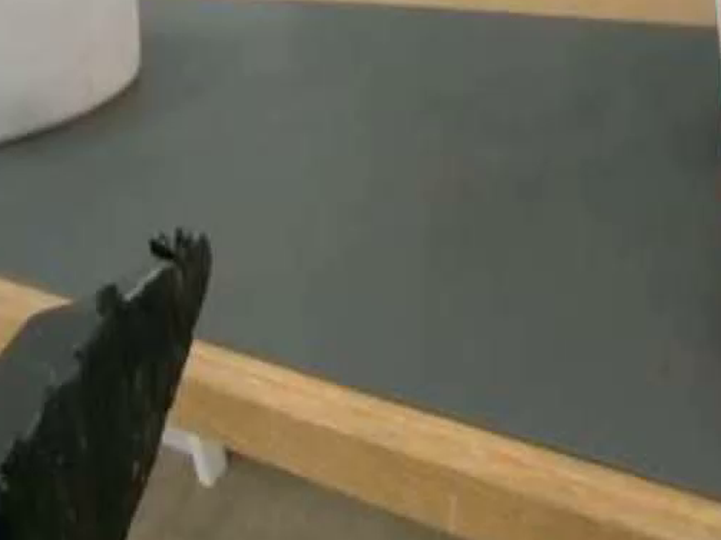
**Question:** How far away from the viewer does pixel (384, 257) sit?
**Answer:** 341 mm.

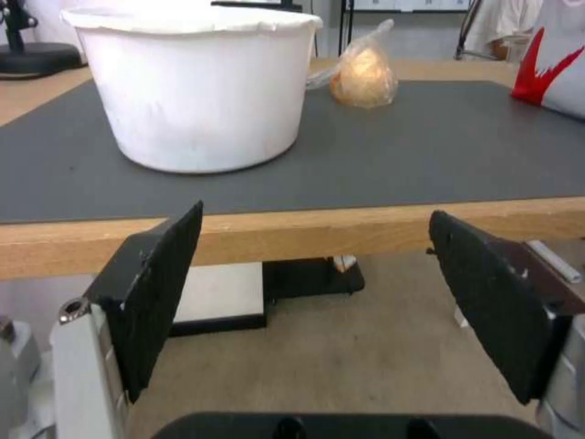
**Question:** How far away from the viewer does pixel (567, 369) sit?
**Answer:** 71 mm.

